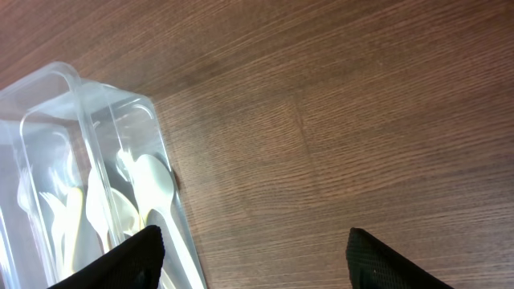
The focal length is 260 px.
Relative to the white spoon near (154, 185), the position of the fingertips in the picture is lower.
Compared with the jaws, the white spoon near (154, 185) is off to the left.
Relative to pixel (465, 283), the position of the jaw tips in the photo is higher.
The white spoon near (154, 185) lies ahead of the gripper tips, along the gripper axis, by 0.16 m.
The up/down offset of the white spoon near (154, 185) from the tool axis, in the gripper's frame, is 0.08 m down.
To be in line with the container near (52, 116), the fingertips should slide 0.22 m left.
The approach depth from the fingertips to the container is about 0.19 m.
